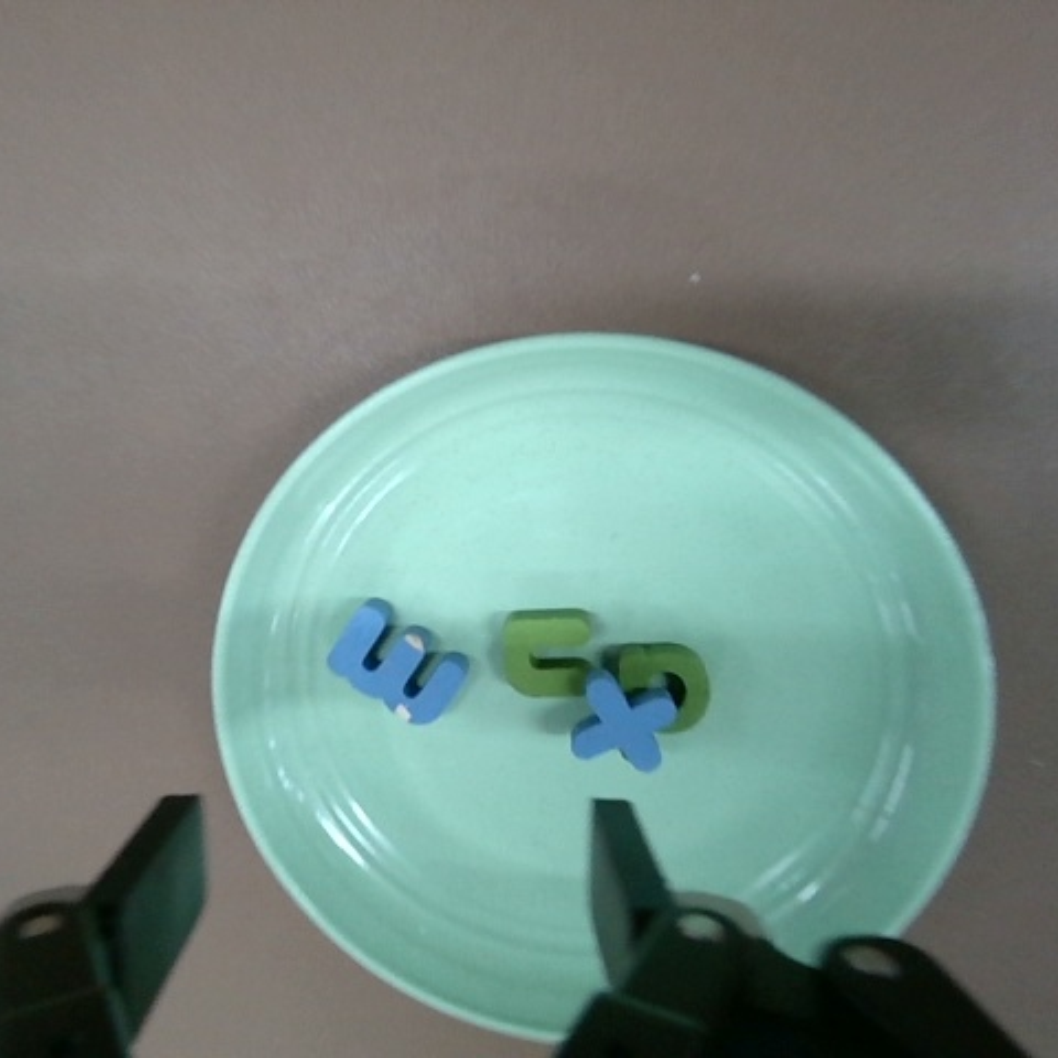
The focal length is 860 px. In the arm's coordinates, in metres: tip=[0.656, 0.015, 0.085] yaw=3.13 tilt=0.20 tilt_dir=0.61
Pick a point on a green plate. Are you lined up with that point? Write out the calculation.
Green plate: pixel (657, 486)
Spot straight below the gripper: (457, 699)
Gap right in the image ≈ 0.054 m
Gap up in the image ≈ 0.062 m
Image right, in the arm's axes = (cos(yaw), sin(yaw)) = (cos(3.13), sin(3.13)) = (-1.000, 0.012)
Image up, in the arm's axes = (-sin(yaw), cos(yaw)) = (-0.012, -1.000)
Move = gap right × image right + gap up × image up = 0.054 × (-1.000, 0.012) + 0.062 × (-0.012, -1.000) = (-0.055, -0.061) m
New position = tip + move = (0.656, 0.015) + (-0.055, -0.061) = (0.601, -0.046) m
Length of the move = √((-0.055)² + (-0.061)²) = 0.082 m
Lined up (within 0.02 m)? 0.082 ≥ 0.02, so no
